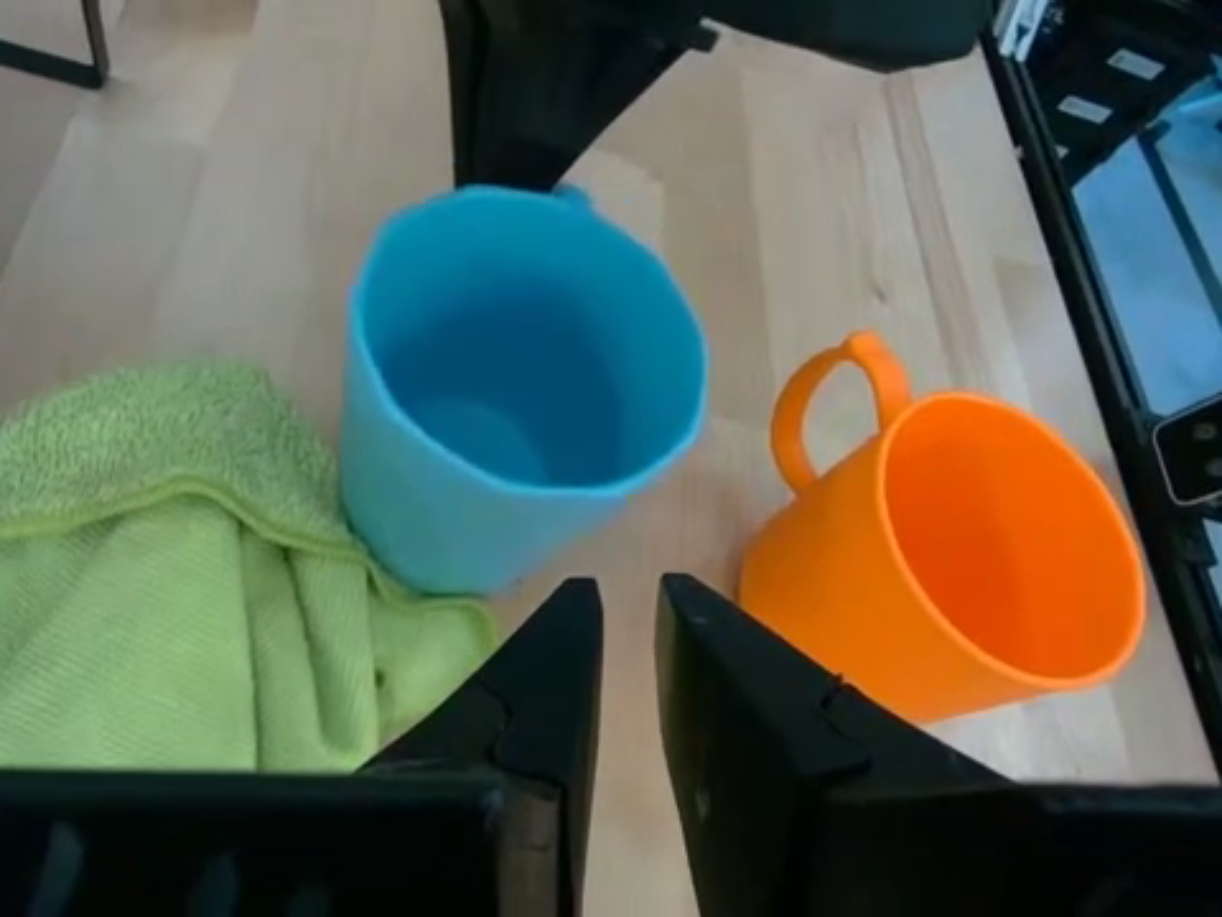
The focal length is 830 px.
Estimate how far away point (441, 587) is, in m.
0.241
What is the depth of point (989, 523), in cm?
26.3
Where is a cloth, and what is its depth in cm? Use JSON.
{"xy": [77, 589], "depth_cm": 20.7}
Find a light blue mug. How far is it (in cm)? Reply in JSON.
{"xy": [525, 342], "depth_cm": 23.7}
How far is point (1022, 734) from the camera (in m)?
0.303
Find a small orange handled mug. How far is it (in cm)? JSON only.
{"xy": [943, 574], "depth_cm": 27.9}
